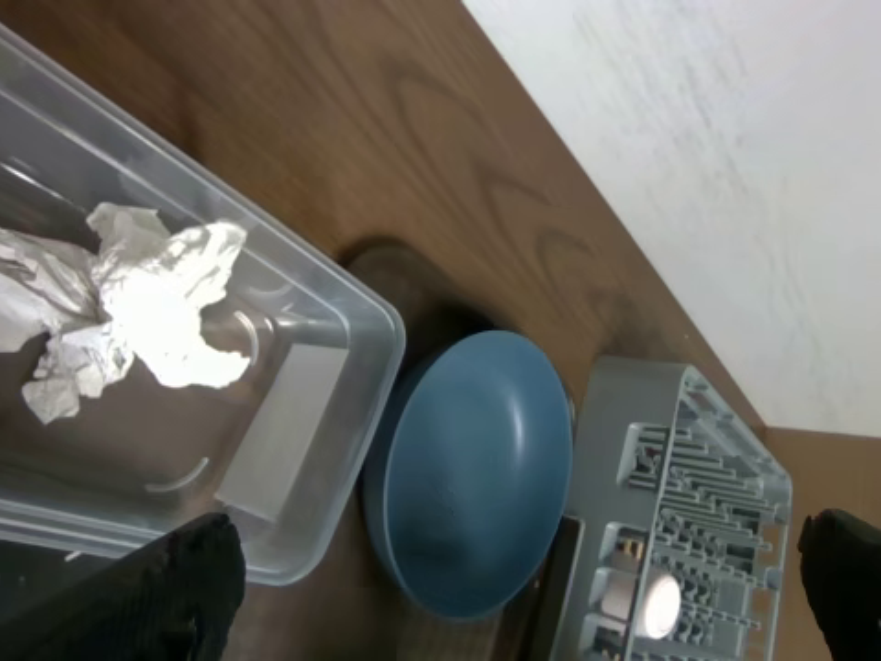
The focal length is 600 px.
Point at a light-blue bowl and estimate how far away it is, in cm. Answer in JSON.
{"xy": [467, 474], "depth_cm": 47.3}
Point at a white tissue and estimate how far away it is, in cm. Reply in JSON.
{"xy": [19, 285], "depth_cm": 22.2}
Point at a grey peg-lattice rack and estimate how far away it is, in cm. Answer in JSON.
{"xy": [680, 502], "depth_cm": 76.0}
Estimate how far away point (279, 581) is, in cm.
24.4
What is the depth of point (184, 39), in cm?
30.6
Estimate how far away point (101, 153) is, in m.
0.216
